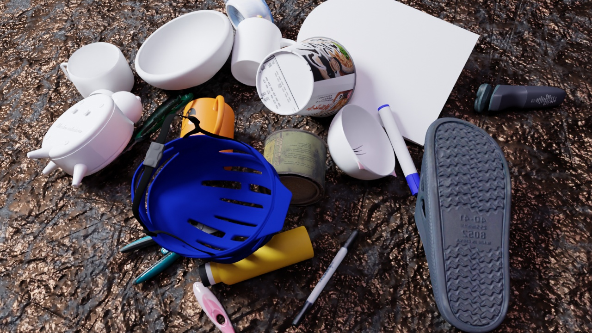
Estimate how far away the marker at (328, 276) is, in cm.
54.6
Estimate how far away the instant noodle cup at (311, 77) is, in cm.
61.2
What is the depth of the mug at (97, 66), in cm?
72.8
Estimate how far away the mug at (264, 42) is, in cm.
72.7
